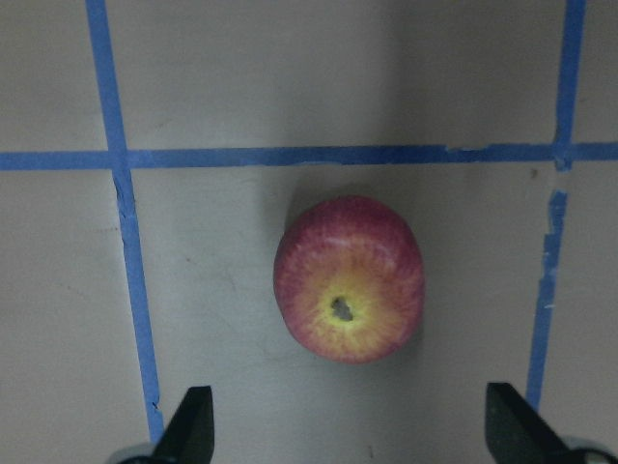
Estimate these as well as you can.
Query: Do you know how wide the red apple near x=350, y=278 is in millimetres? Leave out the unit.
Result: 68
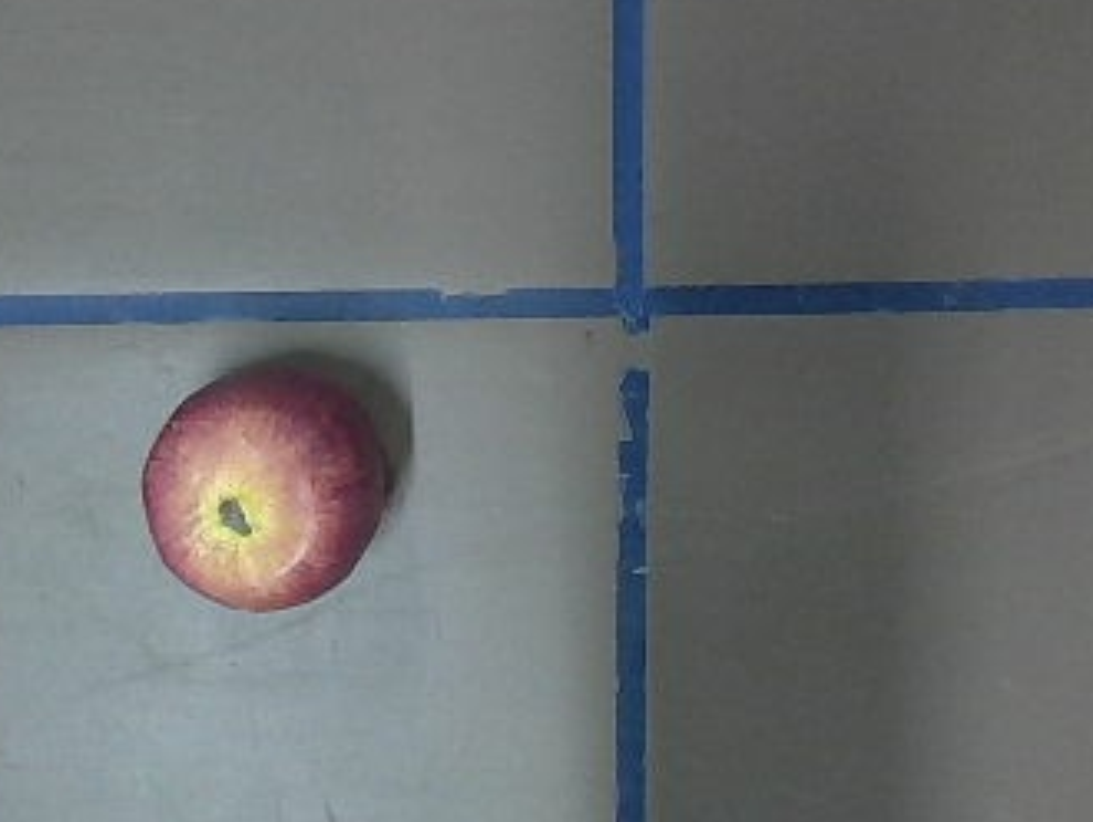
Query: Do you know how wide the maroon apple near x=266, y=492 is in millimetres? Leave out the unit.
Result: 74
